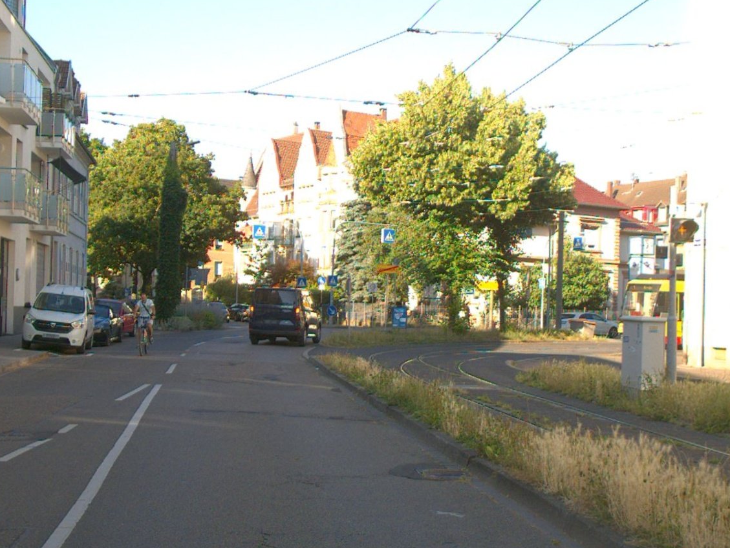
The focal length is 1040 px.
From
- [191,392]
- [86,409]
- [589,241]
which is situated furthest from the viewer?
[589,241]

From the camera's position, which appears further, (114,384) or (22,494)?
(114,384)

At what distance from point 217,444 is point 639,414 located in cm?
752

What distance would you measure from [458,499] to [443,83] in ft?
134

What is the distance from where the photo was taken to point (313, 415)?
15.1 metres

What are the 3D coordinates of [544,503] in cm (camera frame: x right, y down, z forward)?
(139, 170, 818)

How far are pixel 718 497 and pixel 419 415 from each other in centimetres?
772

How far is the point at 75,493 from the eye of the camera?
8381 millimetres

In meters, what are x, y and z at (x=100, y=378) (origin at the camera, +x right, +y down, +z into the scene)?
(-5.20, 1.96, 20.22)

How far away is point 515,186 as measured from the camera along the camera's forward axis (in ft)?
156

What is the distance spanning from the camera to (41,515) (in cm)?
746

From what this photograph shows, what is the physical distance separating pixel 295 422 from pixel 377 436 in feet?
5.23

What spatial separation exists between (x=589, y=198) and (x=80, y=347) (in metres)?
53.9

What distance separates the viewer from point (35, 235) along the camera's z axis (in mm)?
38837

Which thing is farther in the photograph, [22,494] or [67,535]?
[22,494]

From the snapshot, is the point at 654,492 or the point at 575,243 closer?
the point at 654,492

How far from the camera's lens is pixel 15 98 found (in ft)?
101

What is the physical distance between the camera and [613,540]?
6.75 meters

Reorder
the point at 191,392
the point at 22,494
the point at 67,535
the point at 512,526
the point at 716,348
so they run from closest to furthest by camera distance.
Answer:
the point at 67,535 → the point at 512,526 → the point at 22,494 → the point at 191,392 → the point at 716,348

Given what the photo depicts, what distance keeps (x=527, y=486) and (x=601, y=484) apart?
3.84 feet

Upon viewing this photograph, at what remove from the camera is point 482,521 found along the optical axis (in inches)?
309

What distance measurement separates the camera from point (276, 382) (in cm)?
2092

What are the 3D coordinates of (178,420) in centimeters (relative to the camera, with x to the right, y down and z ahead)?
(-246, 183, 1357)
